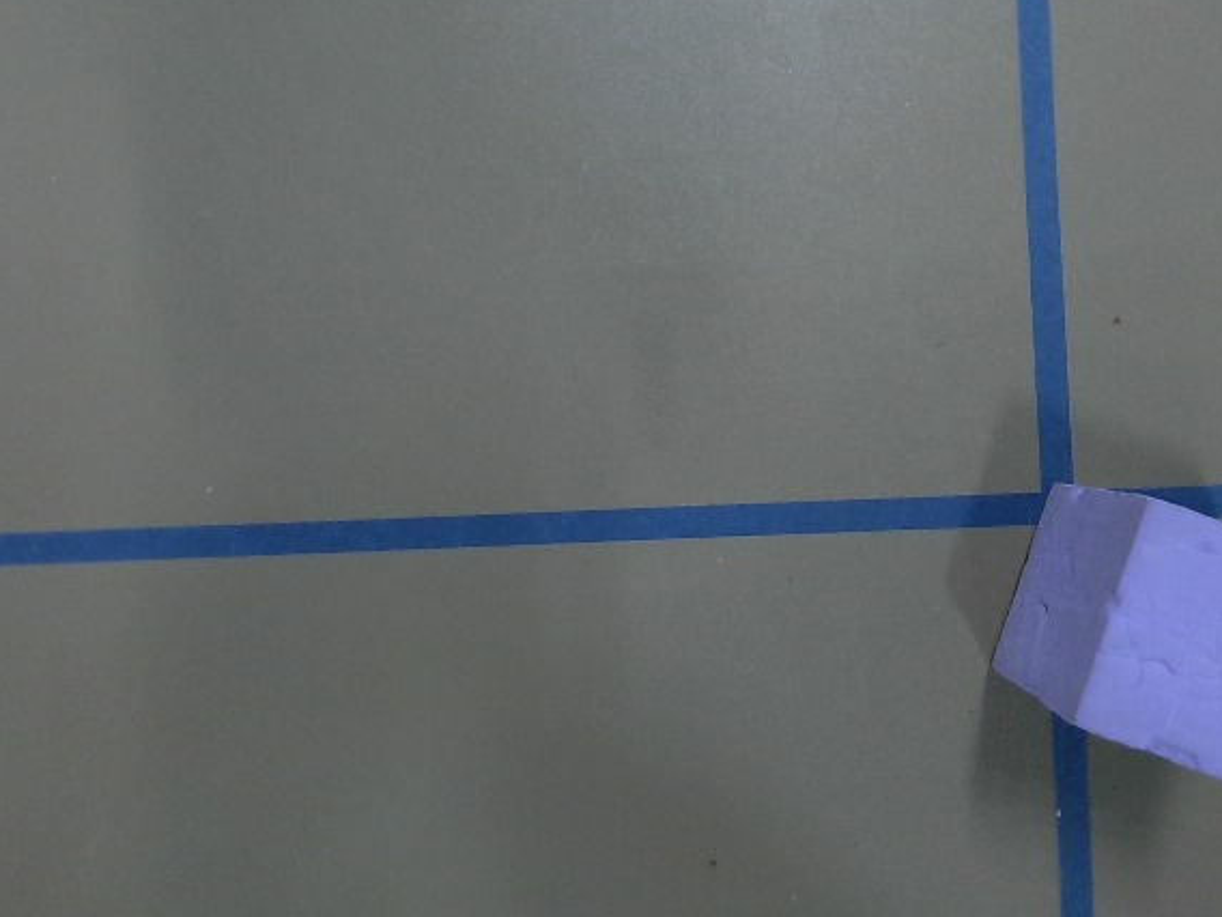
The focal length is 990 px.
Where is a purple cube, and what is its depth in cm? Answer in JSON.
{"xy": [1152, 631], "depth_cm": 24.6}
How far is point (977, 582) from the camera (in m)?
0.30
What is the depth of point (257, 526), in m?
0.31
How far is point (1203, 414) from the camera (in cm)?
30.6
